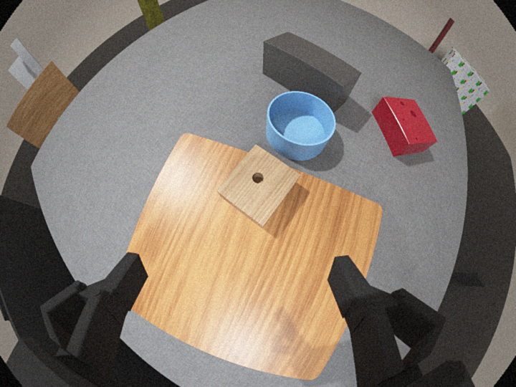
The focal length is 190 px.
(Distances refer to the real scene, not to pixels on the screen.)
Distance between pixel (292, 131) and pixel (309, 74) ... 10.1cm
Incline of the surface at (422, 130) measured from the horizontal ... 0 deg
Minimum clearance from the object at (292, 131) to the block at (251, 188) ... 2.4cm
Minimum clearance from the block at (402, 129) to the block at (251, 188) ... 20.6cm
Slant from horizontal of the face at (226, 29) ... 0 deg
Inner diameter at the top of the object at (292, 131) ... 9.6cm
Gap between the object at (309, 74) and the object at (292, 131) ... 1.9cm
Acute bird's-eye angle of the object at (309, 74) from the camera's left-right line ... 45 deg
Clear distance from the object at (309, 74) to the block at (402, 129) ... 6.0cm
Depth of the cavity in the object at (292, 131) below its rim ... 4.3cm
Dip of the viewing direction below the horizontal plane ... 75 deg
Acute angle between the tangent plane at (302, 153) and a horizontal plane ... 90 deg
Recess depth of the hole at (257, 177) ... 1.4cm
